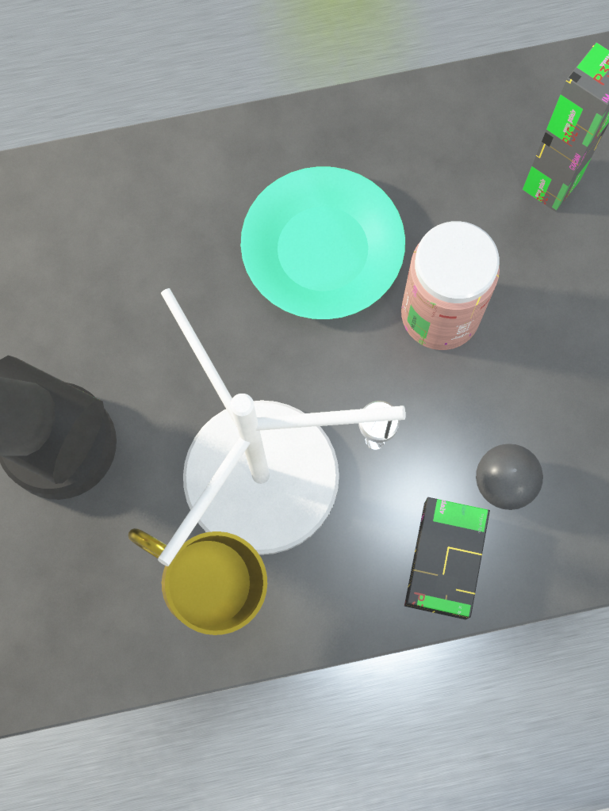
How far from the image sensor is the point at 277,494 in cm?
97.0

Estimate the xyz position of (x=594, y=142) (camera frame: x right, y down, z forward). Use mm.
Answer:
(246, -224, 947)

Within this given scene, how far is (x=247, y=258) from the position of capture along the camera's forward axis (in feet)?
3.349

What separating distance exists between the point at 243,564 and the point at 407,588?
15.5 centimetres

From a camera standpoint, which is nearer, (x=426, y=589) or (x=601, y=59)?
(x=601, y=59)

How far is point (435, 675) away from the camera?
5.424 feet

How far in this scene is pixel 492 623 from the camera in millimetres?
954

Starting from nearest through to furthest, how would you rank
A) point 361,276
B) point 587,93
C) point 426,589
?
point 587,93 < point 426,589 < point 361,276

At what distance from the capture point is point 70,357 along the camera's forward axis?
3.344 feet

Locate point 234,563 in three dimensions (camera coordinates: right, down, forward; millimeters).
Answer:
(-56, 127, 892)

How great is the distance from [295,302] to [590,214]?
0.293 meters

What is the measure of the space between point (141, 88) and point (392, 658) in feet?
3.407

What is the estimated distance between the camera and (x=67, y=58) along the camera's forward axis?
6.311ft

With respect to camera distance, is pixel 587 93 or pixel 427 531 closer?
pixel 587 93

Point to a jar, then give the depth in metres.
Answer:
[450,284], 0.889 metres

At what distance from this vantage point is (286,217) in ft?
3.429

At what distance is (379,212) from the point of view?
103.6cm

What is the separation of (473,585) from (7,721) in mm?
408
